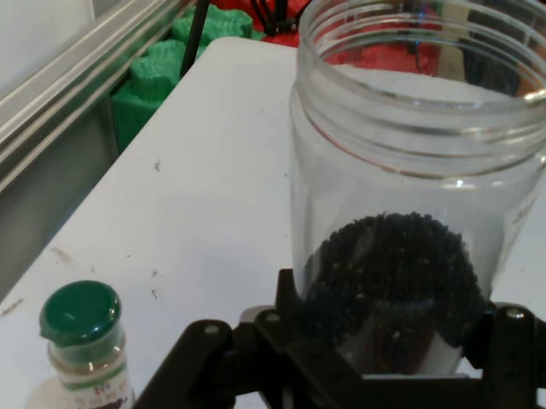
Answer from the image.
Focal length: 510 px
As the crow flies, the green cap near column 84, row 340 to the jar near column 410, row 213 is 18 cm.
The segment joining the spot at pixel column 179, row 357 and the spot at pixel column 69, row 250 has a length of 32 cm.
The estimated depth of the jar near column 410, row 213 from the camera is 12 cm.
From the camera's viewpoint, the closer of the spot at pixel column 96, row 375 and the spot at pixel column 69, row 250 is the spot at pixel column 96, row 375.
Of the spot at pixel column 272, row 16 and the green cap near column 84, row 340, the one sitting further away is the spot at pixel column 272, row 16.
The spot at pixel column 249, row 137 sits 54 cm from the camera.
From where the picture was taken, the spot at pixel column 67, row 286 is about 26 cm away.
